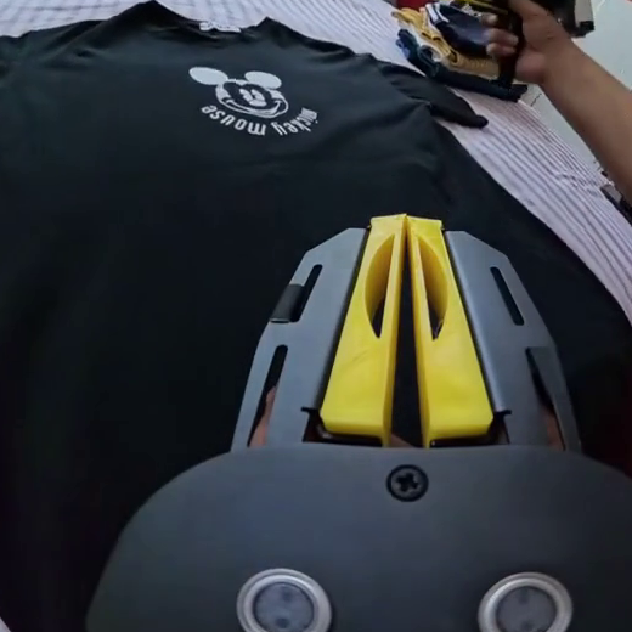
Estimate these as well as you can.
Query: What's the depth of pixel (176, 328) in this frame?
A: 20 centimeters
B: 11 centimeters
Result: A
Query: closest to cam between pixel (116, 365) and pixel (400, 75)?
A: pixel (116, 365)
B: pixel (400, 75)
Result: A
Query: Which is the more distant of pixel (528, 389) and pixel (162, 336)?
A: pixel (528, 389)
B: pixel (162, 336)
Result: B
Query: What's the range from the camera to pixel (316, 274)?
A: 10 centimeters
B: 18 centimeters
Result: A
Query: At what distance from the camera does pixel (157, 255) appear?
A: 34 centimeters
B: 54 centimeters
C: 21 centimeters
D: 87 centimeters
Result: C
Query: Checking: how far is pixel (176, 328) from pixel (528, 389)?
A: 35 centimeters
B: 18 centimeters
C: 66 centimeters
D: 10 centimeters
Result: B
